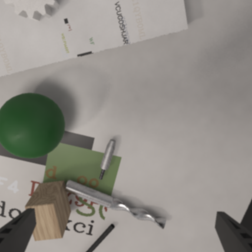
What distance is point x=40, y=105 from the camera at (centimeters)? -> 18.6 centimeters
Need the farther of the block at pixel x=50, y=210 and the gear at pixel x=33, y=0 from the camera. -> the block
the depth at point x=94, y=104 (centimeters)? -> 22.9 centimeters
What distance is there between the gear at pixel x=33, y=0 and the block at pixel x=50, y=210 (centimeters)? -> 17.5 centimeters
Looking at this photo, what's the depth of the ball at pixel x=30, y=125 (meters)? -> 0.178 meters
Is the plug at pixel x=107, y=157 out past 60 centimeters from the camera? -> nope
